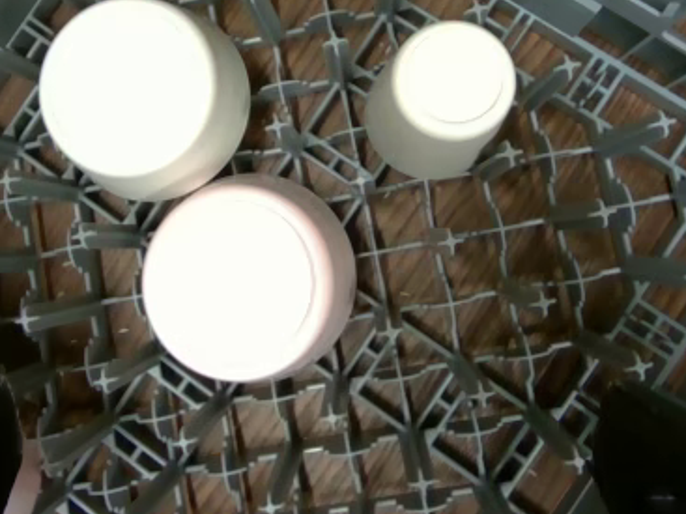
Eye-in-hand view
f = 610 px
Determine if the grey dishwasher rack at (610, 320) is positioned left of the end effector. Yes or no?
No.

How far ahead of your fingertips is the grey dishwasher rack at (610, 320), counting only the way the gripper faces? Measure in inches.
8.9 in in the pointing direction.

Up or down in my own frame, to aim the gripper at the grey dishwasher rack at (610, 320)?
The gripper should go down.

